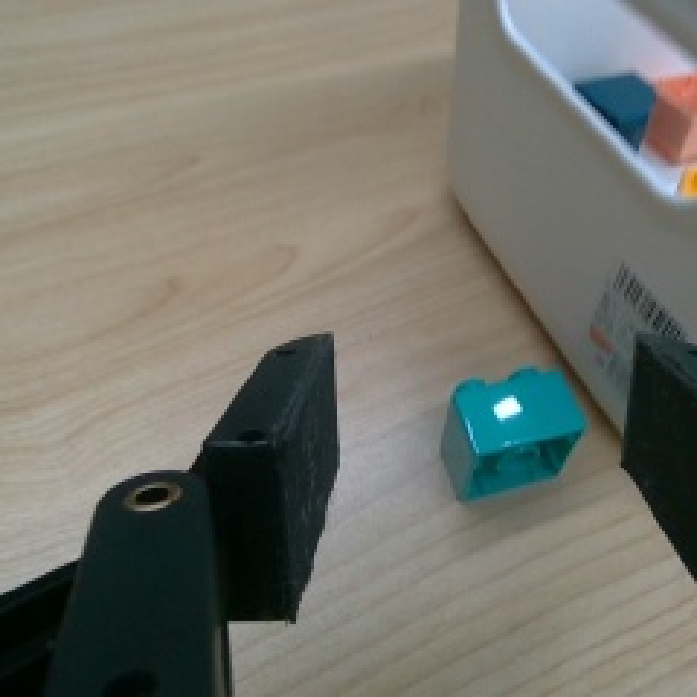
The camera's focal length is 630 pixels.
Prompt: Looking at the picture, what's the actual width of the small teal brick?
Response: 1.6 inches.

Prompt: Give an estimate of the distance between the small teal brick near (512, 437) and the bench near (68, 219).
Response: 7.2 inches.

